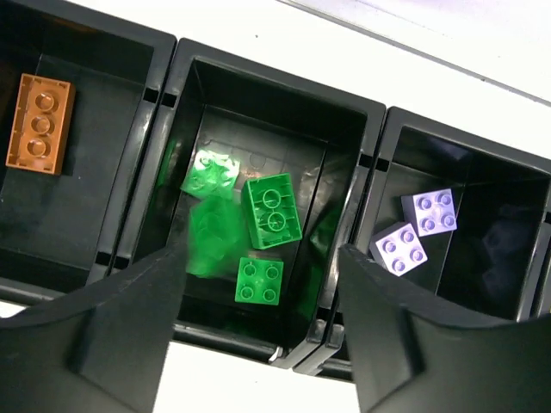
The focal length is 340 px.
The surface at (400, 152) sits 23.7 cm from the camera.
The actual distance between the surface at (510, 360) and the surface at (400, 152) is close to 20.9 cm.
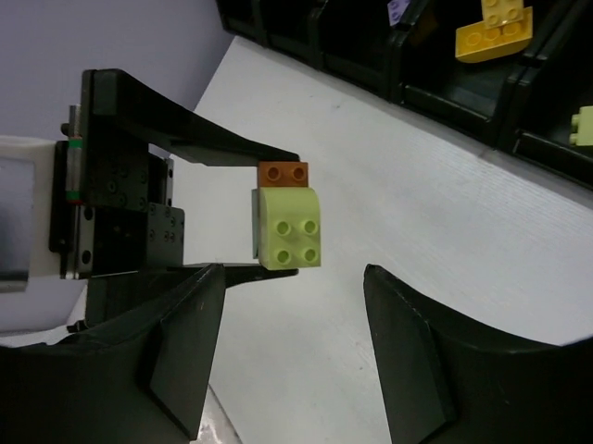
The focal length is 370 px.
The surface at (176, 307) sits 9.7 cm from the camera.
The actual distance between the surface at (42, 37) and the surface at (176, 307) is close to 60.0 cm.
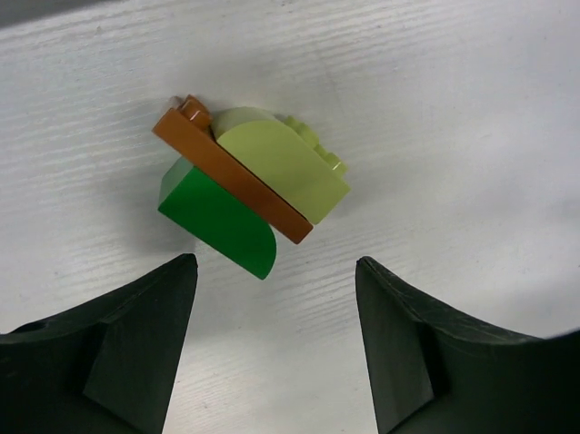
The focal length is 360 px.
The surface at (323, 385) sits 21.6 cm from the camera.
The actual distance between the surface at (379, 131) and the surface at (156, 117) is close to 9.2 cm.
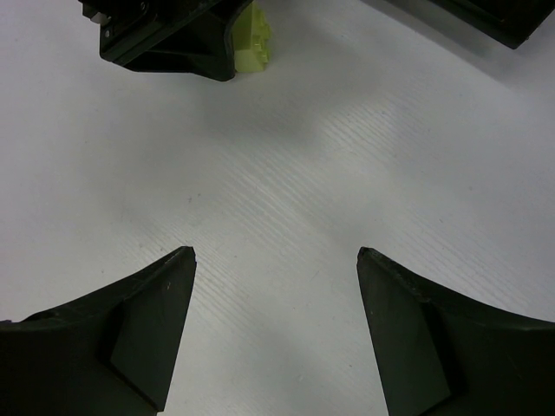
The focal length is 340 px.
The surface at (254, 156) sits 23.6 cm from the camera.
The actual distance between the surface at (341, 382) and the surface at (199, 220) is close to 14.5 cm.
